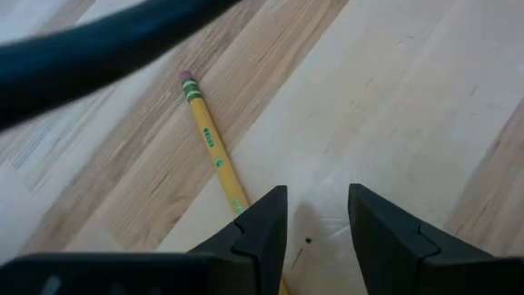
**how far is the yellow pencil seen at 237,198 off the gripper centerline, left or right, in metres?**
Left by 0.034 metres

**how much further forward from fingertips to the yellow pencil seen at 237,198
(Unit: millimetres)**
17 millimetres

